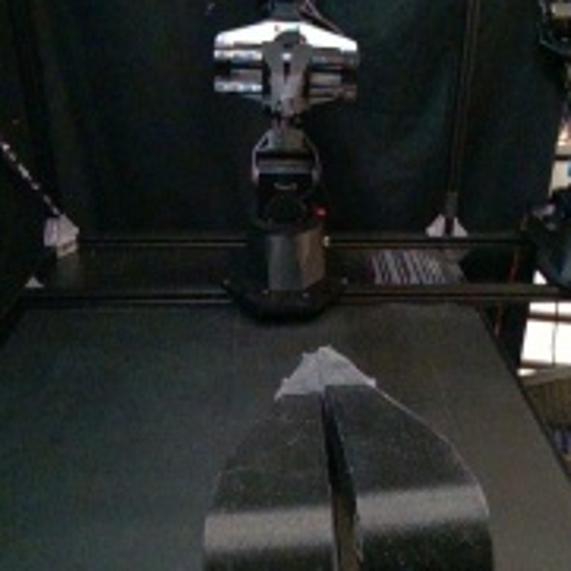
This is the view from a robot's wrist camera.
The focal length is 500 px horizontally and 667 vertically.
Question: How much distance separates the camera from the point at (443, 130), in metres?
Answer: 0.956

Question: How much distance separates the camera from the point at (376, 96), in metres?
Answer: 0.944

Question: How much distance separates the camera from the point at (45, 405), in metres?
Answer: 0.649

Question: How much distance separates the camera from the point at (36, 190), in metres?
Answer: 0.921

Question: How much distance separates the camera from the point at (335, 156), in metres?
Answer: 0.985

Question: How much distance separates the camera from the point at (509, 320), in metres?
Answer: 1.000

